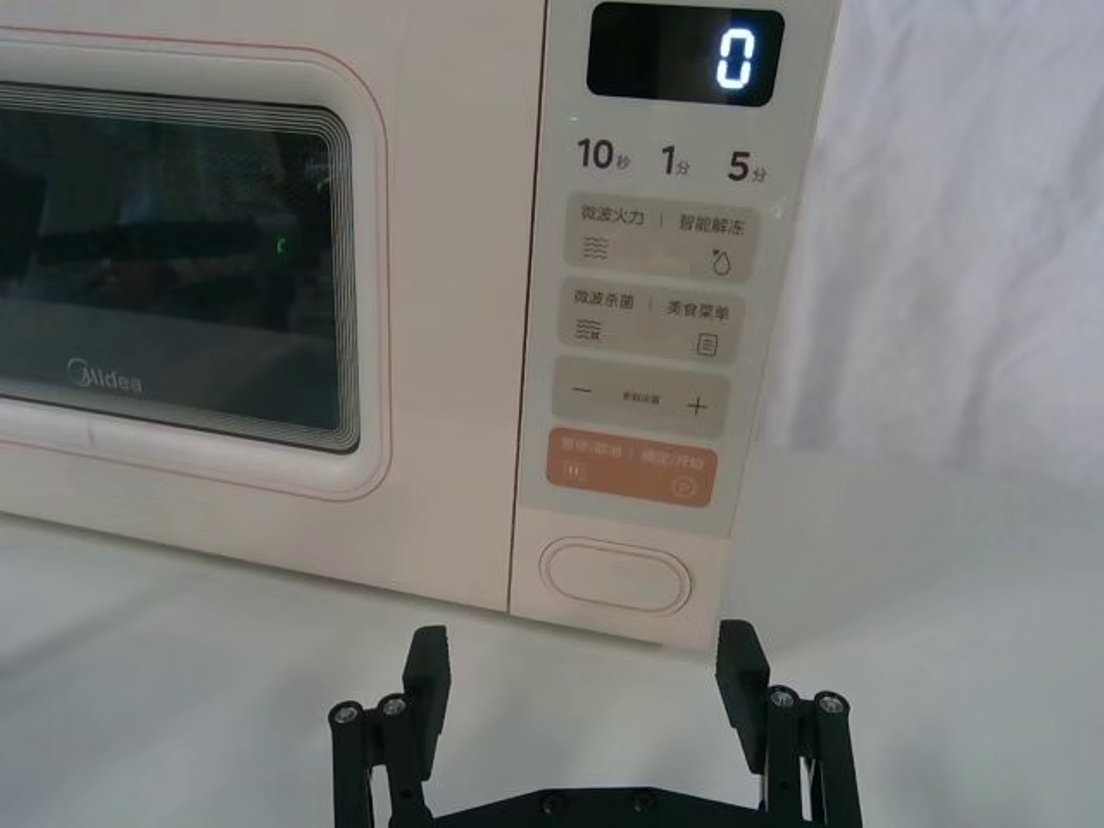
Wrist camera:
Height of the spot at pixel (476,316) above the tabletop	0.14 metres
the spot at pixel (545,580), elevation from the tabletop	0.03 metres
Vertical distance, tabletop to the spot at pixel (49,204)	0.15 metres
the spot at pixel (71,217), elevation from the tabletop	0.15 metres
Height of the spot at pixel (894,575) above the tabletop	0.00 metres
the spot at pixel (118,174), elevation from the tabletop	0.17 metres
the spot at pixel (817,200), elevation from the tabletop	0.16 metres
